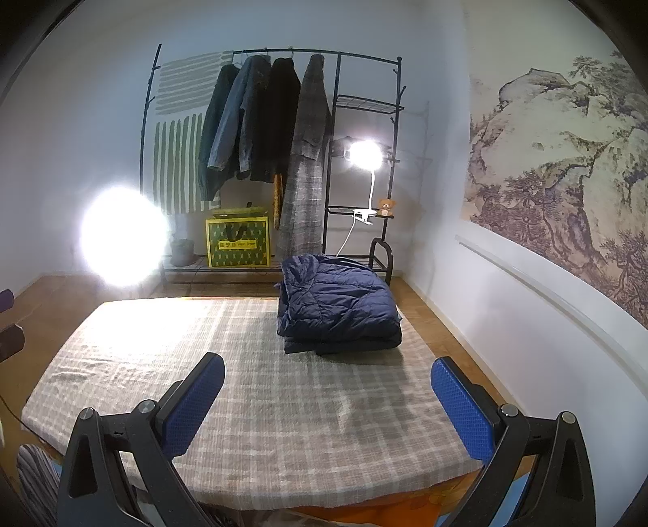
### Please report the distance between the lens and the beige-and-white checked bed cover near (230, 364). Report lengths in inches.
21.3

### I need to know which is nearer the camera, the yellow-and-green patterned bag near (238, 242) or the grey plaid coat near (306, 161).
grey plaid coat

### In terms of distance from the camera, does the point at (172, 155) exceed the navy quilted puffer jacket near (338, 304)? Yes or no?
yes

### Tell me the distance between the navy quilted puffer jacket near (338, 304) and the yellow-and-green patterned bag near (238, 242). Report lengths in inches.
32.5

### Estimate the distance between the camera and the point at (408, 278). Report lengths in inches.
74.6

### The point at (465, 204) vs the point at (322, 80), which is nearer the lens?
point at (322, 80)

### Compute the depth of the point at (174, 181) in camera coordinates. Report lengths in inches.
43.0

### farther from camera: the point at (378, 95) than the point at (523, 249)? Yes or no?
yes

